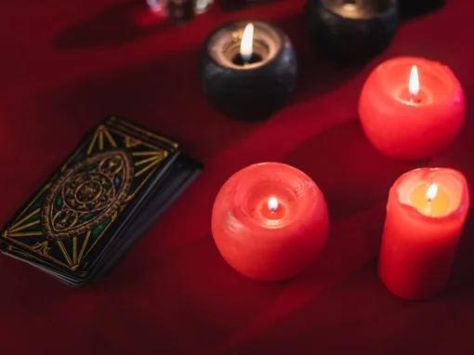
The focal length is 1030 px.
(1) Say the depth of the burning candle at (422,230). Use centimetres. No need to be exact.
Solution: The camera is 64 centimetres from the burning candle at (422,230).
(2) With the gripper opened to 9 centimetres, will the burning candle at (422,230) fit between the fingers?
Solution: Yes.
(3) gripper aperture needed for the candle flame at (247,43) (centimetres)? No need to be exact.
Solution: About 1 centimetre, judging by the image.
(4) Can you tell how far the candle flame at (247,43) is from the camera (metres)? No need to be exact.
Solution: Somewhere near 0.75 metres.
